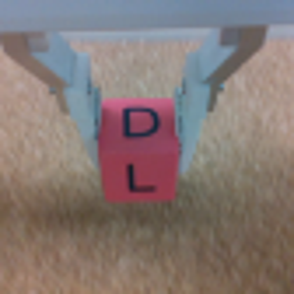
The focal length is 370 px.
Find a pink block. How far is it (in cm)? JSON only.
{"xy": [138, 152], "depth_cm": 16.5}
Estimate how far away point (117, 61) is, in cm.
28.5
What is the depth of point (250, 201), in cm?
20.0
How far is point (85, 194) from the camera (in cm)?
20.2
